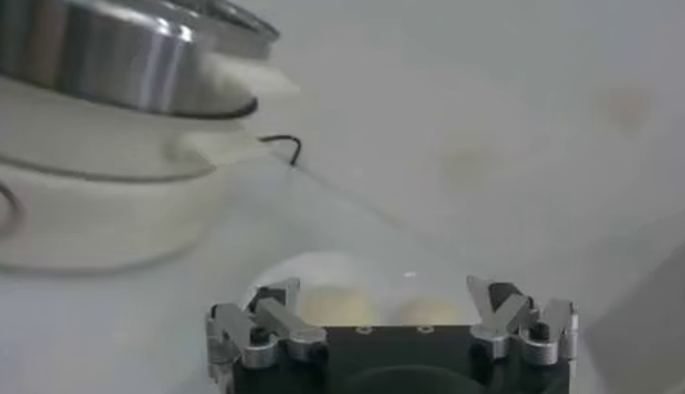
How far off is pixel x=513, y=249 from whoever took this picture, in cm? Return JSON. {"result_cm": 66.2}
How far off is pixel x=9, y=86 from whoever took this picture, in cm? Return JSON. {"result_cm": 25.5}
How far off is pixel x=264, y=50 from whoever took this picture, in cm? Return JSON. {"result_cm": 35.3}
How far off is pixel x=210, y=245 from whoever took this picture, in cm? Return JSON. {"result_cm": 44.8}
How far off is pixel x=439, y=68 from whoever took this picture, in cm? Return JSON. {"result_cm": 64.3}
How far off is pixel x=492, y=31 from whoever took this picture, in cm? Return JSON. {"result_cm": 60.7}
